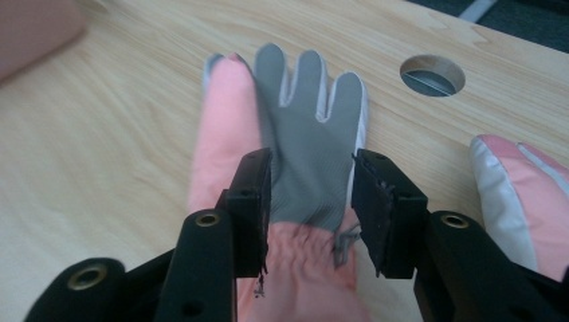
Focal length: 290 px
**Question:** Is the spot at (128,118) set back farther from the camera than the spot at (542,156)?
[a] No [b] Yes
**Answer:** b

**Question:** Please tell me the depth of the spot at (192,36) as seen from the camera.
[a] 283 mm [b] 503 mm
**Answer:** a

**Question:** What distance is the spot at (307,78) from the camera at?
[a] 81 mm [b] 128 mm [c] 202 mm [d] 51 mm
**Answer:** c

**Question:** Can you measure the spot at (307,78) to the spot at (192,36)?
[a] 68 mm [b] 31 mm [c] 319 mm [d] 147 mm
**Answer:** d

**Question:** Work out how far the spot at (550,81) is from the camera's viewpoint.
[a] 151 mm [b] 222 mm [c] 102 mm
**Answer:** b

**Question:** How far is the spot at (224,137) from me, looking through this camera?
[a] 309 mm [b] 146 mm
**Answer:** b

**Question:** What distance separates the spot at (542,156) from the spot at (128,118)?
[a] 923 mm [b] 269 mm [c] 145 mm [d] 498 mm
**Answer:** b

